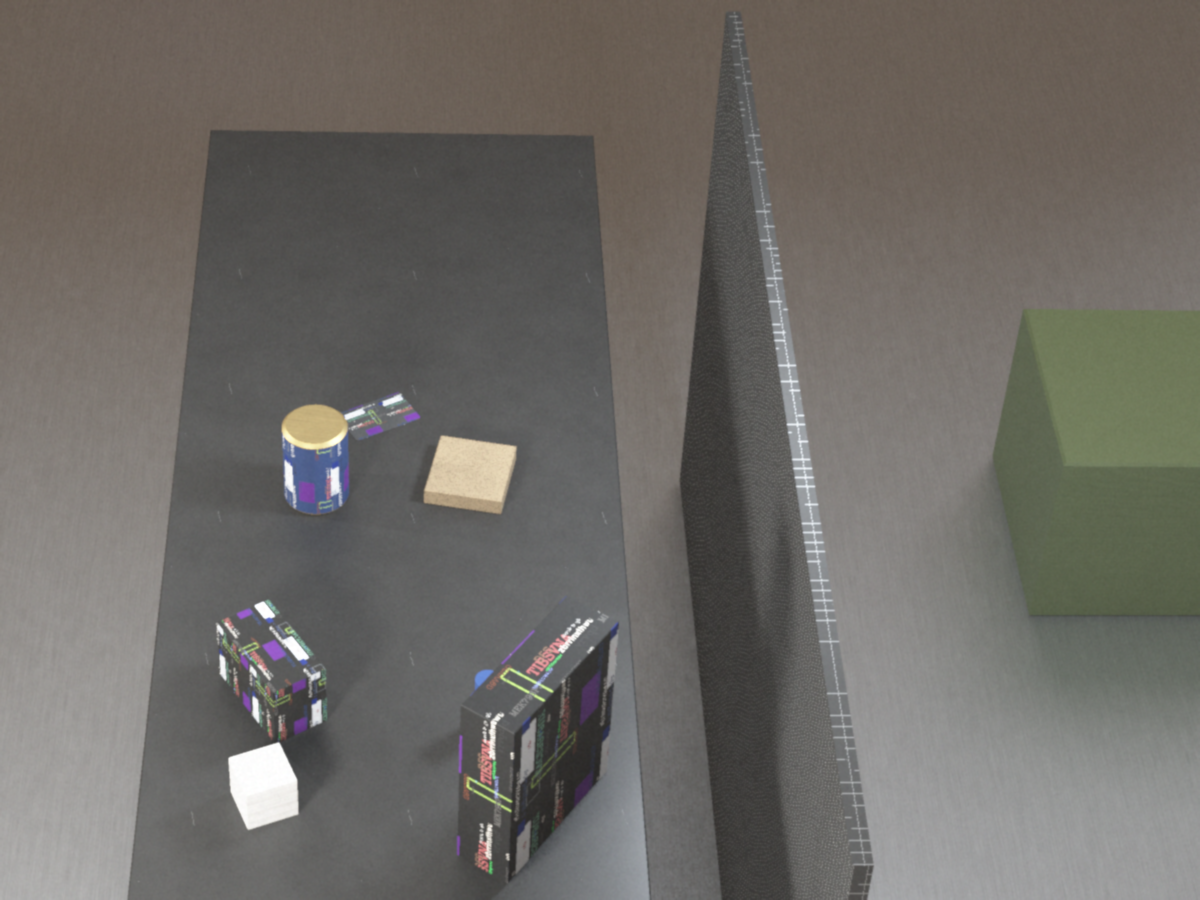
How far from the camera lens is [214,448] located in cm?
305.1

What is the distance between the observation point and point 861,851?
2.408m

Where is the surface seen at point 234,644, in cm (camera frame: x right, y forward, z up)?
(-38.2, 271.4, -20.3)

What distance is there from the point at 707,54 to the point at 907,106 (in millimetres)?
392

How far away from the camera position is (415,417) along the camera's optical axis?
310.8 centimetres

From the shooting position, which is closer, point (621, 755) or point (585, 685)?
point (585, 685)

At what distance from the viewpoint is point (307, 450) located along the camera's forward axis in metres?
2.906

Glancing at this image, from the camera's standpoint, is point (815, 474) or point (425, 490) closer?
point (425, 490)

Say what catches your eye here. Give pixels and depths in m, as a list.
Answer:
- card (379,416): 3.106 m

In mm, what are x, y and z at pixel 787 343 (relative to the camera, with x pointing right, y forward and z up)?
(212, 2942, 121)

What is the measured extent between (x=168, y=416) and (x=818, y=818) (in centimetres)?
176.4

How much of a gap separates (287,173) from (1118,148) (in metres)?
1.871

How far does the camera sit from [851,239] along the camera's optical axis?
448.5 cm

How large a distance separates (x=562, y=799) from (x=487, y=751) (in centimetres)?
17.5

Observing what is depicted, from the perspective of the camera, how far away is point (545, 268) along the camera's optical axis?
3332 mm

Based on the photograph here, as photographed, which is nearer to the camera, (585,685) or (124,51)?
(585,685)

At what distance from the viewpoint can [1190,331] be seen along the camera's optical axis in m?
3.858

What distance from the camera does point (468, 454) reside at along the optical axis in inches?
119.52
